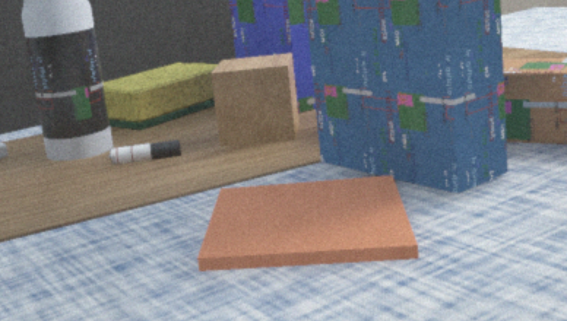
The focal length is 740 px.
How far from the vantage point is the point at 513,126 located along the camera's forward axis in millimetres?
422

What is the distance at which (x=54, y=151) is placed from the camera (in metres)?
0.482

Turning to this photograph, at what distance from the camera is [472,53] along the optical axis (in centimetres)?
34.6

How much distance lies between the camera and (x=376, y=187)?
14.28 inches

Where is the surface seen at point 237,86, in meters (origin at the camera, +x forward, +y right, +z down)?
(0.465, -0.029, -0.047)

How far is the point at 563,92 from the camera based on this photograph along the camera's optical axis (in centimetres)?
40.4

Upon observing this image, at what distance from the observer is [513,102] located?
0.418 metres

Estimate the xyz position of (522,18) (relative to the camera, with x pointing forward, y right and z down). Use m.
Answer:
(0.898, 0.277, -0.168)

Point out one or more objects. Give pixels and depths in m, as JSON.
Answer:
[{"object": "sponge", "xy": [160, 95], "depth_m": 0.552}, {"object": "battery", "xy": [145, 152], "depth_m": 0.456}, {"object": "cube", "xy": [256, 99], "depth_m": 0.467}]

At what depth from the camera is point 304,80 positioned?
0.540 meters

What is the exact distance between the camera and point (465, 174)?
35.6 centimetres
